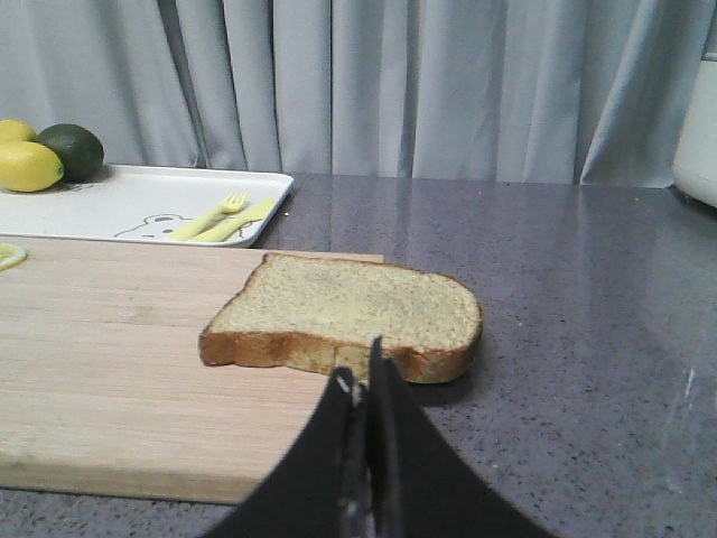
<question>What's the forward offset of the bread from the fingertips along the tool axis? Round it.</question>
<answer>17 centimeters</answer>
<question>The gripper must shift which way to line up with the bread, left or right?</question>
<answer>Left</answer>
